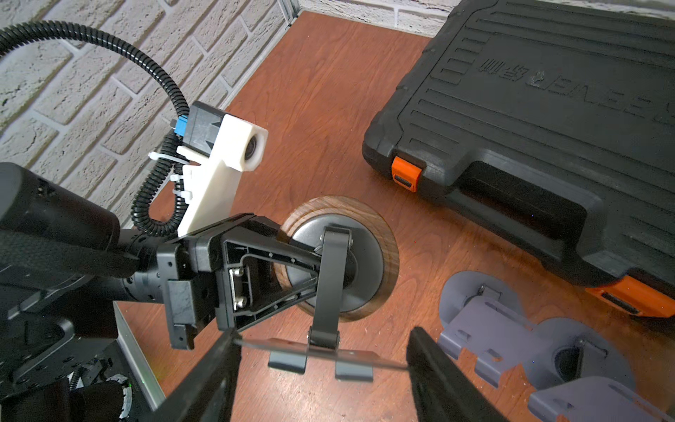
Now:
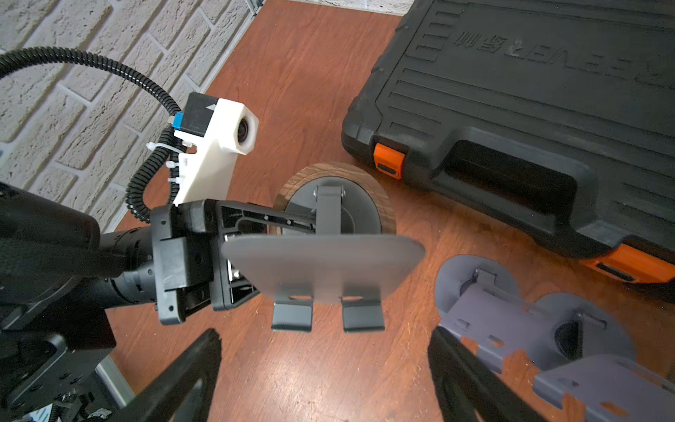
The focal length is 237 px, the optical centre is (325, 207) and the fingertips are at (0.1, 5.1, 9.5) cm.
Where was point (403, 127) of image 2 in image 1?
[422, 144]
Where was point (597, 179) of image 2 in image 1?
[607, 211]
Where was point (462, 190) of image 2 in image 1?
[474, 208]
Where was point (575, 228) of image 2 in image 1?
[581, 255]
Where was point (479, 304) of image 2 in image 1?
[481, 318]
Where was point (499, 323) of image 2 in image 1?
[499, 339]
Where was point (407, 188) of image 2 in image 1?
[421, 202]
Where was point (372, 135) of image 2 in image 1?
[392, 148]
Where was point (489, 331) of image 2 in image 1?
[489, 345]
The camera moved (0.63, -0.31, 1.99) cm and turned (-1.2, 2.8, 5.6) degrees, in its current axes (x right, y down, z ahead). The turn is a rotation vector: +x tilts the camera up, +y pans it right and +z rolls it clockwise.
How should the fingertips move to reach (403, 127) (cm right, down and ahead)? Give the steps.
Same point in image 1: (422, 144)
Lens distortion: small
Without the rotation = (422, 144) rotated by (1.2, -2.8, -5.6) degrees = (403, 131)
Disparity in y = 131 - 127 = 4 px, too small to triangulate
Depth by eye ≈ 26.3 cm
Right of the camera ≈ 8.6 cm
Down from the camera ≈ -8.2 cm
From the fingertips = (right, down, depth) - fingertips = (8.6, -8.2, 26.3) - (0.1, 5.1, 9.5) = (8.5, -13.3, 16.8) cm
Between the fingers? no
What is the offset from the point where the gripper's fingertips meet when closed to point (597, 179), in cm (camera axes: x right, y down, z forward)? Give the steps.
Same point in image 1: (607, 211)
Lens distortion: small
Without the rotation = (607, 211) rotated by (1.2, -2.8, -5.6) degrees = (580, 180)
Disparity in x = 580 - 597 = -17 px
Pixels from centre = 580 - 325 = 255 px
Depth = (focal length × move right - pixels from centre × move ahead) / disparity = (237 × 0.63 - 255 × 1.99) / (-17) = (149.31 - 507.45) / (-17) = -358.14 / (-17) = 21.1 cm
Right of the camera ≈ 24.2 cm
Down from the camera ≈ -2.3 cm
From the fingertips = (right, down, depth) - fingertips = (24.2, -2.3, 21.1) - (0.1, 5.1, 9.5) = (24.1, -7.4, 11.6) cm
Between the fingers? no
